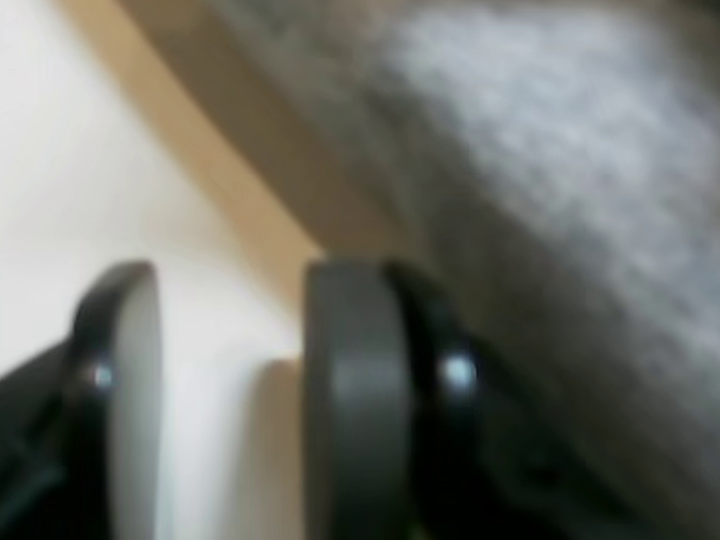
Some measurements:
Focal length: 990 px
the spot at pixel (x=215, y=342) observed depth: 12.9 cm
